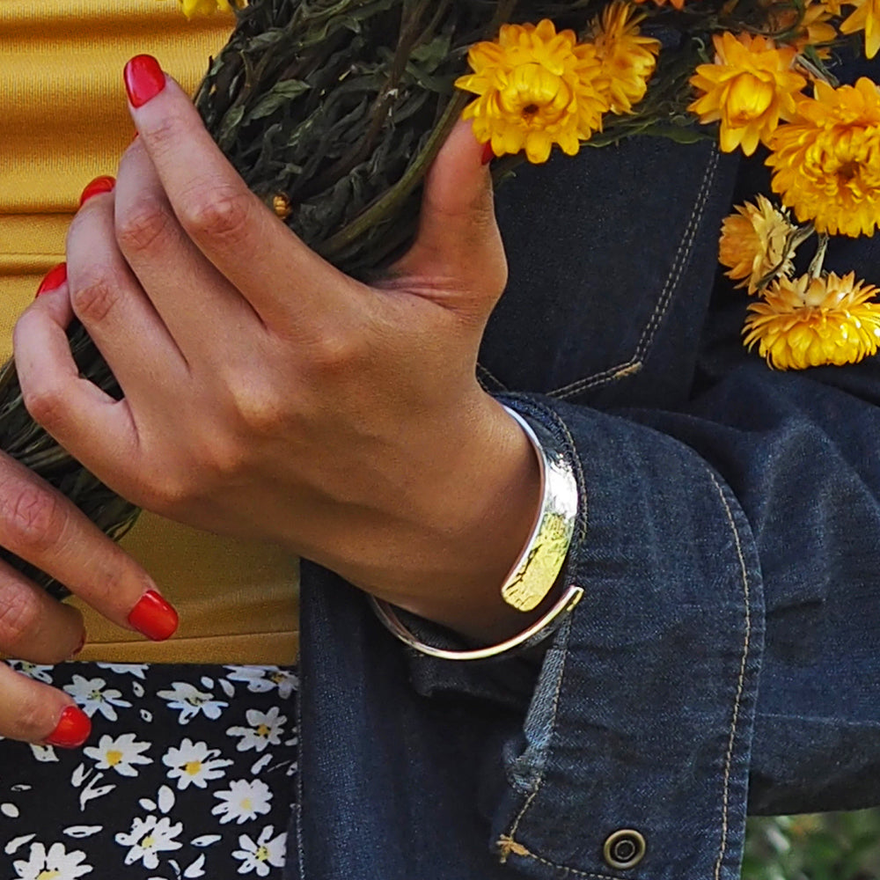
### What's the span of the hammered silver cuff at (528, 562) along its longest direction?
6.0 centimeters

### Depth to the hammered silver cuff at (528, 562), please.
48.2 centimeters

